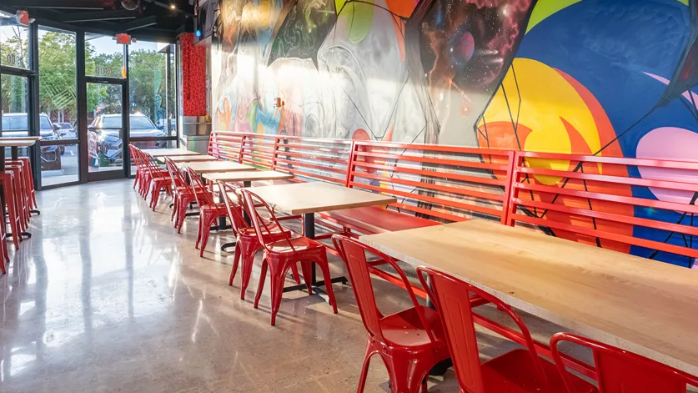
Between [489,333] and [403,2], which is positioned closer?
[489,333]

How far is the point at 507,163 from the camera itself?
400 cm

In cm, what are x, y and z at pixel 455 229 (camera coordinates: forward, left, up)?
(290, -62, -19)

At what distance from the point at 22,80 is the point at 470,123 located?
1003 cm

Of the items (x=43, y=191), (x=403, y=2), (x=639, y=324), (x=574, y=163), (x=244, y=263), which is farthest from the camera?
(x=43, y=191)

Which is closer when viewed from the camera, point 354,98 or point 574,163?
point 574,163

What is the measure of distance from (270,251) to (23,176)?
16.9 ft

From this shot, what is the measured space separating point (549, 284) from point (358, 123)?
4568 mm

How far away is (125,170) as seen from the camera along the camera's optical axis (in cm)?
1317

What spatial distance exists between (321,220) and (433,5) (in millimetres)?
2479

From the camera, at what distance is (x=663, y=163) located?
9.41ft

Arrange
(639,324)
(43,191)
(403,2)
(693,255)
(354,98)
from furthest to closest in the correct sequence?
(43,191) > (354,98) > (403,2) > (693,255) > (639,324)

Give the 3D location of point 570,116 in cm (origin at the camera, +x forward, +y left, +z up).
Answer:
(355, -160, 57)

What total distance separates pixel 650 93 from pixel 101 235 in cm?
627

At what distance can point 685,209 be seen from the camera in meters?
2.78

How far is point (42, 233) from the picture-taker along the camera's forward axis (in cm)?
684

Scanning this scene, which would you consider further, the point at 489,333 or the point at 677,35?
the point at 489,333

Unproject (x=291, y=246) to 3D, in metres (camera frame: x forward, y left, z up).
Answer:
(3.97, 0.43, -0.38)

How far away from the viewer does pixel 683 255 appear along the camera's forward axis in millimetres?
2860

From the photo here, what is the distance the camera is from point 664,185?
9.43 feet

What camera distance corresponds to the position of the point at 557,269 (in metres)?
2.10

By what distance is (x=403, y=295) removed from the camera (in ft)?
14.1

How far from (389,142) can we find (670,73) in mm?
2990
